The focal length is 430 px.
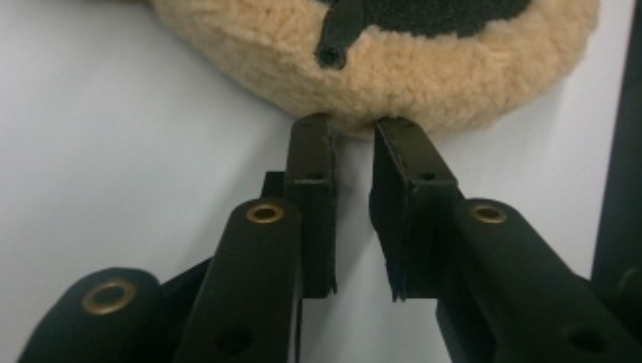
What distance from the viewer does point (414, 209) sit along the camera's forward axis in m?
0.080

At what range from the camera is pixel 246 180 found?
0.373 feet

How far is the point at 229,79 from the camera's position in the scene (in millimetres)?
117

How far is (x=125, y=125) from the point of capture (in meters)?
0.109

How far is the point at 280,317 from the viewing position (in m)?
0.056

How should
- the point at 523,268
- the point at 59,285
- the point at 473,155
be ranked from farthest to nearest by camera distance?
the point at 473,155 > the point at 59,285 > the point at 523,268

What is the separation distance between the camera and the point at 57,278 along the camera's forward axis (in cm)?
9.9

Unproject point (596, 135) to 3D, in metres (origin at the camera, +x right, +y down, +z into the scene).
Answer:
(0.092, -0.015, 0.139)

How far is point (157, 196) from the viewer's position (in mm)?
107

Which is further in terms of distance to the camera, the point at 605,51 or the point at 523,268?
the point at 605,51

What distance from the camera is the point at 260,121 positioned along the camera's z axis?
0.361 ft

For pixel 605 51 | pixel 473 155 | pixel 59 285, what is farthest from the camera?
pixel 605 51

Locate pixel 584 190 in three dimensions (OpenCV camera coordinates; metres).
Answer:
(0.083, 0.003, 0.132)

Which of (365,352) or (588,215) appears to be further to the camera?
(588,215)

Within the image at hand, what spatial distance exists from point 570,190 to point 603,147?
0.023 meters

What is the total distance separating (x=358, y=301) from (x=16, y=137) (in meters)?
0.094

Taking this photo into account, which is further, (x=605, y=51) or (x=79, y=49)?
(x=605, y=51)

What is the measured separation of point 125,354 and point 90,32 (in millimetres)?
96

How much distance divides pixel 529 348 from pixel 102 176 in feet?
0.324

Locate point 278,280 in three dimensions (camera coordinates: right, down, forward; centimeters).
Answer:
(-0.6, 1.4, 6.2)

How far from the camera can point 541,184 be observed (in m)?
0.129
